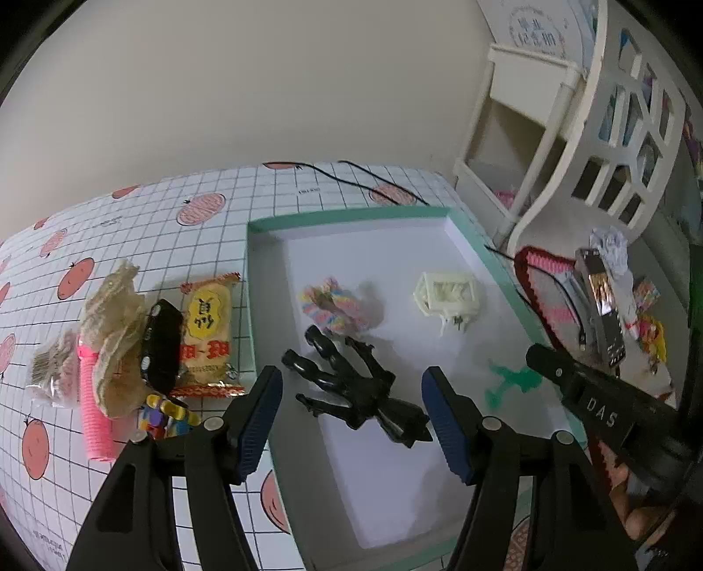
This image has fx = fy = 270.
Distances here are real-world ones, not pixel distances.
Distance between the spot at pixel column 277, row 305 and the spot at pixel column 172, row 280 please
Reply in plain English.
The real-world distance between the spot at pixel column 277, row 305 and the spot at pixel column 172, row 280 is approximately 11.4 cm.
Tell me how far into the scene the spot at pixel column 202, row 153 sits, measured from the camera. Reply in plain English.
The z-distance from the camera to the spot at pixel column 202, row 153 is 36.6 cm.
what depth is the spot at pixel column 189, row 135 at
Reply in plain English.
The spot at pixel column 189, row 135 sits 33.1 cm from the camera.
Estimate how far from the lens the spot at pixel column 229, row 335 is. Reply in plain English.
Looking through the camera, the spot at pixel column 229, row 335 is about 17.3 cm away.
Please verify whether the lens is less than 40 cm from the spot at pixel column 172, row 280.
yep
